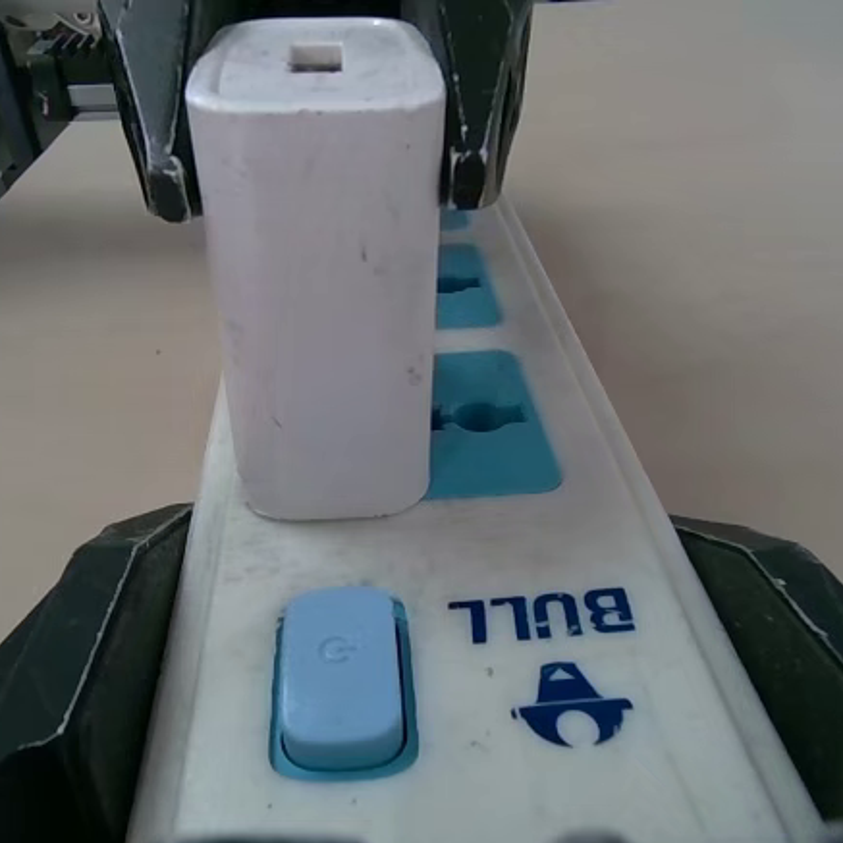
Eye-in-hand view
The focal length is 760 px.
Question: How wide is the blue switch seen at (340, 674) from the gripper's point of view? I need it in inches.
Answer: 0.4

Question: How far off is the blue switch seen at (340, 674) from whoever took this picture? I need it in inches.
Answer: 2.7

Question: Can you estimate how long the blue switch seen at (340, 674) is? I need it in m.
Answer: 0.017

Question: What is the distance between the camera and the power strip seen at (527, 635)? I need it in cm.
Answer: 7.5

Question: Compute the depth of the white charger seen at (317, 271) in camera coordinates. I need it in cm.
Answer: 7.3

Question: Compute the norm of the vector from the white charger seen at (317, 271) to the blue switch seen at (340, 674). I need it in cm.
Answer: 3.8

